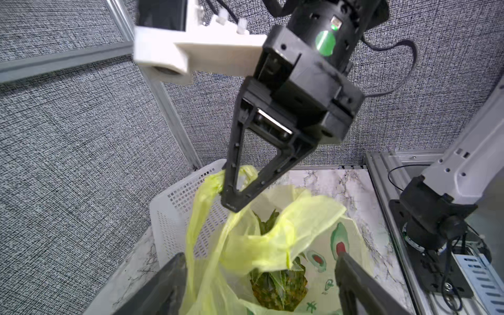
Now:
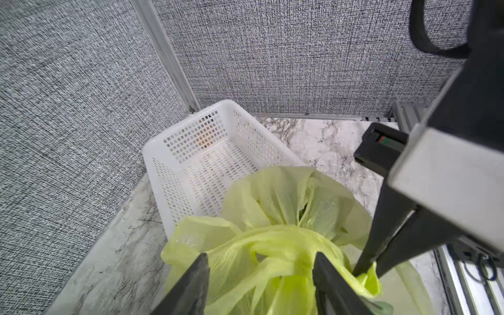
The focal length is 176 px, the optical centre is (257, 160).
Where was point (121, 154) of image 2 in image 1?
[131, 209]
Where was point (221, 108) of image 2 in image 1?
[218, 165]
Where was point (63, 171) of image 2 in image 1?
[81, 226]
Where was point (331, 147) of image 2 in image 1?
[312, 193]
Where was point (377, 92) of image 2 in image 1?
[347, 145]
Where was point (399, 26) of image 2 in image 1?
hidden
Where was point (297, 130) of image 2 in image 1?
[283, 180]
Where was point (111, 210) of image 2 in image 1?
[114, 264]
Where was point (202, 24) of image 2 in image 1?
[204, 105]
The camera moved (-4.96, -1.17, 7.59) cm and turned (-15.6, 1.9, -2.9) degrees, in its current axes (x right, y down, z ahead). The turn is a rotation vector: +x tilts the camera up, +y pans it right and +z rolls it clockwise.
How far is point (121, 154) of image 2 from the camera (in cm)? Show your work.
Match in image 1: (131, 209)
Lens distortion: small
Corrected for the turn = (131, 209) rotated by (15.6, -1.9, 2.9) degrees = (125, 154)
Disparity in x = 125 − 121 = 4 px, too small to triangulate
Depth by eye ≈ 48.5 cm
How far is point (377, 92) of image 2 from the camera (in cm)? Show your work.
Match in image 1: (347, 145)
Lens distortion: small
Corrected for the turn = (347, 145) rotated by (15.6, -1.9, 2.9) degrees = (347, 100)
Disparity in x = 347 − 377 = -30 px
Pixels from centre = 347 − 257 = 90 px
Depth = (focal length × move right − pixels from centre × move ahead) / disparity = (176 × (-4.96) − 90 × 7.59) / (-30) = (-872.96 − 683.1) / (-30) = -1556.06 / (-30) = 51.9 cm
